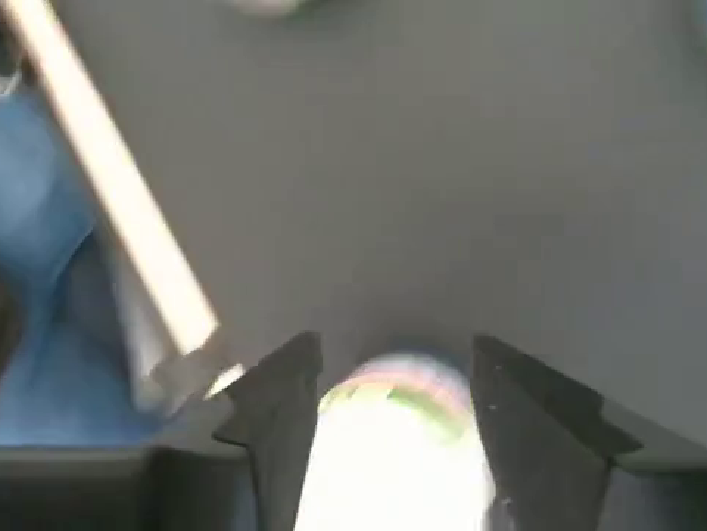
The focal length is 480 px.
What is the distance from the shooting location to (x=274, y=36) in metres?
0.231

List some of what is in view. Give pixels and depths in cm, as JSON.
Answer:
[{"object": "green-labelled can", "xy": [388, 406], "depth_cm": 18.0}]

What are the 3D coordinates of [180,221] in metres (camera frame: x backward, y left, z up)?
(-0.271, 0.098, 0.025)

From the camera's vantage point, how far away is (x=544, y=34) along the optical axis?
0.634ft

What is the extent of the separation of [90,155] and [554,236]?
0.849 feet

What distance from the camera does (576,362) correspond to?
214 mm

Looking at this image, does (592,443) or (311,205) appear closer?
(592,443)

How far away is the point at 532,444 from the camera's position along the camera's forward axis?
7.5 centimetres

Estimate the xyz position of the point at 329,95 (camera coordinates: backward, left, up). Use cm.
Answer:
(-22.8, 1.1, 8.1)

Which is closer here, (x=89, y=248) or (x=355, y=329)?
(x=355, y=329)

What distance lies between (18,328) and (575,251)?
67.7 cm

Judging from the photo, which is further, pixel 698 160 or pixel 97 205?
pixel 97 205

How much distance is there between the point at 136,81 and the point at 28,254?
18.13 inches

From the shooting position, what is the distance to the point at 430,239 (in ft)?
0.739

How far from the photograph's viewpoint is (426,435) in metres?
0.173

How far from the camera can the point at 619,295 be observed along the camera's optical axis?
0.665ft

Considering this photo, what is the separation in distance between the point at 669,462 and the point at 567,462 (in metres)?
0.015

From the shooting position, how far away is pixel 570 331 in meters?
0.212
